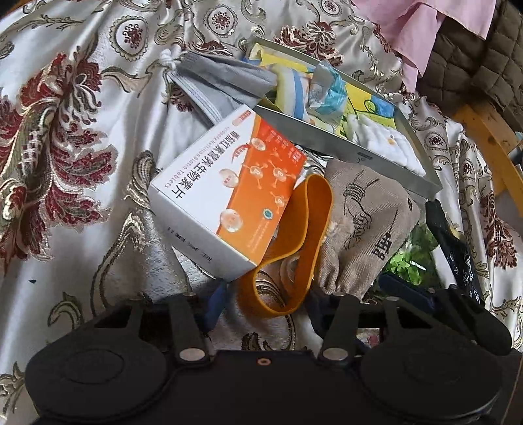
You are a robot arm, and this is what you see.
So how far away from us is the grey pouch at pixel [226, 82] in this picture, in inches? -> 7.8 inches
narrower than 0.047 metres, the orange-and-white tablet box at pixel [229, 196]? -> No
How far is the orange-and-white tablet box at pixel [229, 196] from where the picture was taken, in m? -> 0.145 metres
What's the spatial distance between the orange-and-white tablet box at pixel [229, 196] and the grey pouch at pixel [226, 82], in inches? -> 5.0 inches
